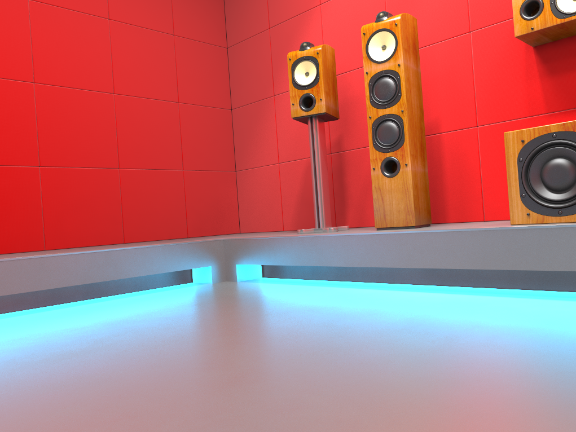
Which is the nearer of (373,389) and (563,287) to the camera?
(373,389)

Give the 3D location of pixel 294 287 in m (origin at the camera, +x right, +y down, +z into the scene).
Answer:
(0.03, 0.35, 2.45)

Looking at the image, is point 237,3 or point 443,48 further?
point 237,3

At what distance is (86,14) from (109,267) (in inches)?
71.0

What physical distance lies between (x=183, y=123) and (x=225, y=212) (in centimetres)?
75

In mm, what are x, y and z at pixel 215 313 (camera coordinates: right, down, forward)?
(-272, 366, 1869)

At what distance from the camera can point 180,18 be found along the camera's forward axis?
374cm

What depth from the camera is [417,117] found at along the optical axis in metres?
2.42

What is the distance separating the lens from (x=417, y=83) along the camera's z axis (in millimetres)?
2457

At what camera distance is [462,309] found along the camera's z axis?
5.32 feet

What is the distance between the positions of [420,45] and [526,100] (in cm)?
70

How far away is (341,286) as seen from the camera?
2.35 meters

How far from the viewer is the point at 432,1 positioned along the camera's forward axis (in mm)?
2771

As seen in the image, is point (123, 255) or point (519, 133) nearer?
point (519, 133)

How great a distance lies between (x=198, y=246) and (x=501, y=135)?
5.58 feet

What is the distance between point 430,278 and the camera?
220 cm

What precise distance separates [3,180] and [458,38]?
8.64 feet

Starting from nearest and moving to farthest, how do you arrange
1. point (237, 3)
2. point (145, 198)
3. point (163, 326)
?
1. point (163, 326)
2. point (145, 198)
3. point (237, 3)

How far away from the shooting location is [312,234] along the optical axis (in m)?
2.41

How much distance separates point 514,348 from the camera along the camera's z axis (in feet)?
3.77

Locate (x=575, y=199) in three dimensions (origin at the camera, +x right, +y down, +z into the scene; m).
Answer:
(1.02, -0.06, 1.77)

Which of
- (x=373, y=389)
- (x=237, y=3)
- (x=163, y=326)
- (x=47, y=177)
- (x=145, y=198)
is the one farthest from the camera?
(x=237, y=3)

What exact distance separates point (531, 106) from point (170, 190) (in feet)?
7.75
